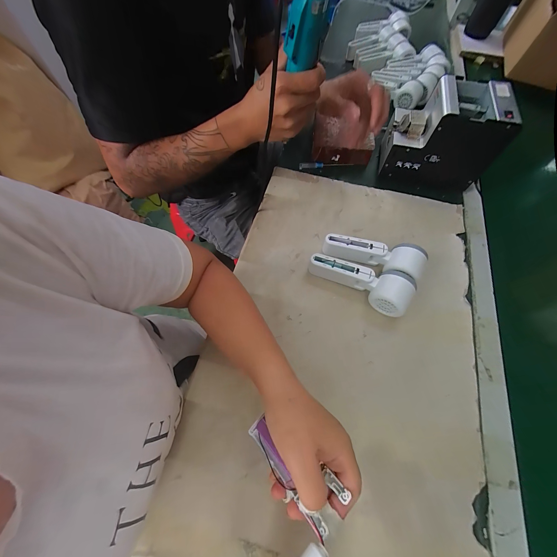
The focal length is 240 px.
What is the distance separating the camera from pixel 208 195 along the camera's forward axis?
63.8cm

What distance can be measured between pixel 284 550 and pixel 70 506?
0.771 feet

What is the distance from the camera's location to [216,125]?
374 mm

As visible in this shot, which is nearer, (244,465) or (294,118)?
(244,465)

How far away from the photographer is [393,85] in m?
0.60

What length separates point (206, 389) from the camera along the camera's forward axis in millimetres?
339

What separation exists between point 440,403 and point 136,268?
1.380 feet

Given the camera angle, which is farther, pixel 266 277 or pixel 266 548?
pixel 266 277

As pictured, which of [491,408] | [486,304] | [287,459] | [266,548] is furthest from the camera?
[486,304]

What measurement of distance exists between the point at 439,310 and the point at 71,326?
0.47 meters

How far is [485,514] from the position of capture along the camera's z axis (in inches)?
11.33

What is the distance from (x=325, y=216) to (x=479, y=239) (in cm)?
29.6

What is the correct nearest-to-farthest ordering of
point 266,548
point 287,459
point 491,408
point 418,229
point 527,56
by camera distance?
1. point 287,459
2. point 266,548
3. point 491,408
4. point 418,229
5. point 527,56

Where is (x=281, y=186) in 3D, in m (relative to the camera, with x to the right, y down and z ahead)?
(0.007, -0.197, 0.510)

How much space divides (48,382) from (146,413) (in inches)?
3.10

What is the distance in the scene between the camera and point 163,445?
0.22 m

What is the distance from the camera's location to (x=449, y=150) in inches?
17.18

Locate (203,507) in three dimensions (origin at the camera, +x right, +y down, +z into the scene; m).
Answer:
(-0.089, 0.273, 0.284)

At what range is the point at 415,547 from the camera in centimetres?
27.6

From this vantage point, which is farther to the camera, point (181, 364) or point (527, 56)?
point (527, 56)

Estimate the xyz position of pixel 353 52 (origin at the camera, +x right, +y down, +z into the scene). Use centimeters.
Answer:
(21.8, -65.8, 69.5)

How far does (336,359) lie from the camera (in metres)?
0.36

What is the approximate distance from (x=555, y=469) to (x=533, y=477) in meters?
0.04
